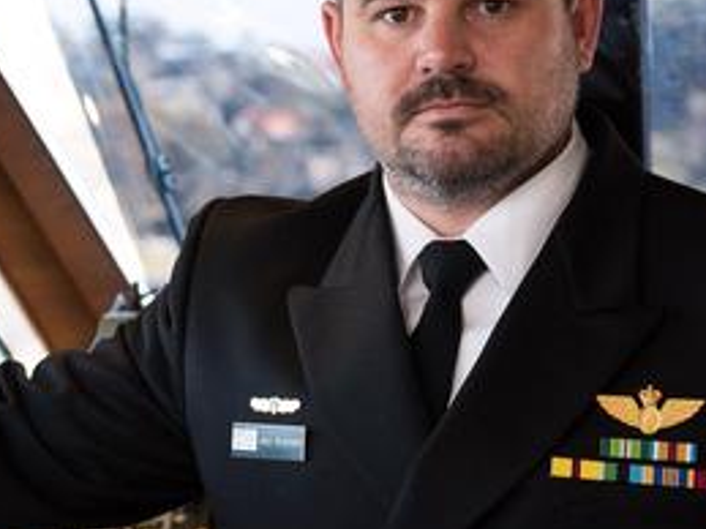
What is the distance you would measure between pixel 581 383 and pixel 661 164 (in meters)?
2.49

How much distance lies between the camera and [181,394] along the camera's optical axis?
2.71 m

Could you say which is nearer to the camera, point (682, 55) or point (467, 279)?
point (467, 279)

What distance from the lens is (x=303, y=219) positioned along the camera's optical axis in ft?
9.01

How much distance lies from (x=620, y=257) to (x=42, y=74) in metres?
2.43

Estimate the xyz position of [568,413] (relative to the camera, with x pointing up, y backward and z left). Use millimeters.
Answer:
(-130, -2479, -189)

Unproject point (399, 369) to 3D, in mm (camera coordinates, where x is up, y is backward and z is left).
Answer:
(-93, -2502, -41)

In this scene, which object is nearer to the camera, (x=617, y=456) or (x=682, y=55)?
(x=617, y=456)

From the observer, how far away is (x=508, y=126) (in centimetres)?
244

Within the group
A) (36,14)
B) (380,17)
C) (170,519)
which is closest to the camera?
(380,17)

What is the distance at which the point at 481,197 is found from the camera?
250cm

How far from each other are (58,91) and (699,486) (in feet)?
8.49

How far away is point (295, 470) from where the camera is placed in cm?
257

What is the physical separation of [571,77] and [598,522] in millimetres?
396

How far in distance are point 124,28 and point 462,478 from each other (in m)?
2.47

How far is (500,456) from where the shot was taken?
2.46 meters

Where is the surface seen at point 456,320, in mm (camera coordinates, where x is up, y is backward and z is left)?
(-50, -2535, -93)

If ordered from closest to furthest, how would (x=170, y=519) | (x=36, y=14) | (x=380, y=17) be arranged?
(x=380, y=17), (x=170, y=519), (x=36, y=14)

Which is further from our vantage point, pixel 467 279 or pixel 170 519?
pixel 170 519

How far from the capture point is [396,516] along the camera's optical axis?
2.46 m

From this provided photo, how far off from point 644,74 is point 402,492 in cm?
216

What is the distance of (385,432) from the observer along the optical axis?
8.24 ft

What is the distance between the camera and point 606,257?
2.54 meters
